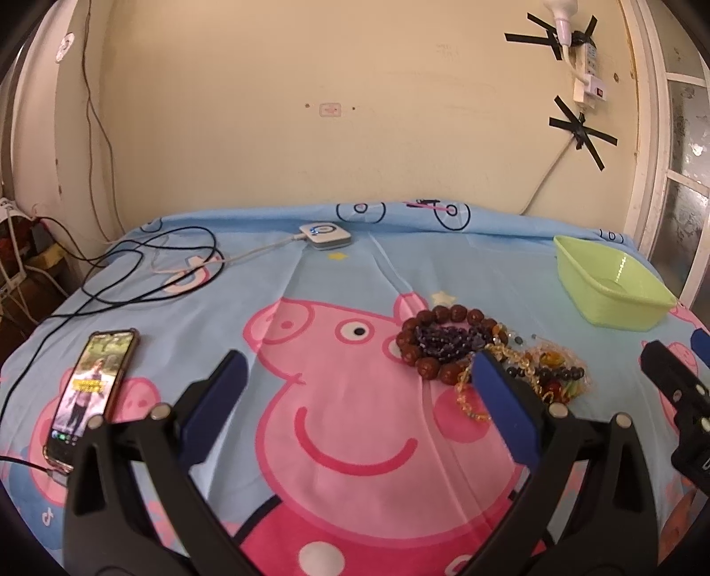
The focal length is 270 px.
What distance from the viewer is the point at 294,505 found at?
10.8cm

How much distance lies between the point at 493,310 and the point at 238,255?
34.1 centimetres

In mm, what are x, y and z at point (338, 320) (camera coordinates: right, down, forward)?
(-18, 36, 251)

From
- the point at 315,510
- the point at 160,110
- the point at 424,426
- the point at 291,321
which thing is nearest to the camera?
the point at 315,510

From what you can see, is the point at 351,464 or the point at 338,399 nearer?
the point at 351,464

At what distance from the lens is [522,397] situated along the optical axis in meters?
0.071

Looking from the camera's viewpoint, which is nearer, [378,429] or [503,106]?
[378,429]

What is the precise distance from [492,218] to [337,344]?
1.243ft

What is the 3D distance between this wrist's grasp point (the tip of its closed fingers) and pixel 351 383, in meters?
0.069

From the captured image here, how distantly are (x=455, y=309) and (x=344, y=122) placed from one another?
1.150 ft

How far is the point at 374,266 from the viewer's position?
34.2cm

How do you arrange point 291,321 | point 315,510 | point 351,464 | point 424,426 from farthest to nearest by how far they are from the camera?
1. point 291,321
2. point 424,426
3. point 351,464
4. point 315,510

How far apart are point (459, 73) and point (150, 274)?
1.962 feet

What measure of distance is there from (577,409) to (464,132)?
0.443m

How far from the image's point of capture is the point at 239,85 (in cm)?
35.7

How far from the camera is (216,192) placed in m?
0.454

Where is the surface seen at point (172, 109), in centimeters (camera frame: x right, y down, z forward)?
(-36.3, -33.6, 36.3)

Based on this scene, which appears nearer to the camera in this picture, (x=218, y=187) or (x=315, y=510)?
(x=315, y=510)

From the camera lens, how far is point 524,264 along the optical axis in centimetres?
35.4

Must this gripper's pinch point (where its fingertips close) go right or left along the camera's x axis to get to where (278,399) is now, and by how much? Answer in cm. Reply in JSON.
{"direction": "left", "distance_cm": 5.5}

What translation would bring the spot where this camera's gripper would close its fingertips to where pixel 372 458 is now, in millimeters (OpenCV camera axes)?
(9, 69, 6)

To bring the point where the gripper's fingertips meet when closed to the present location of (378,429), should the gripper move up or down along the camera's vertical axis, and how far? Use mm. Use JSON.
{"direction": "down", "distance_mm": 59}

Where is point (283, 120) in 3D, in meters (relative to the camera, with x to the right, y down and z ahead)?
(-0.127, -0.274, 0.398)

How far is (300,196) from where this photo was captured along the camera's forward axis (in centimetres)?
46.4

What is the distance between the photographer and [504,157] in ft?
1.368

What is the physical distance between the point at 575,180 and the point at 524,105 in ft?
0.664

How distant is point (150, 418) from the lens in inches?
2.20
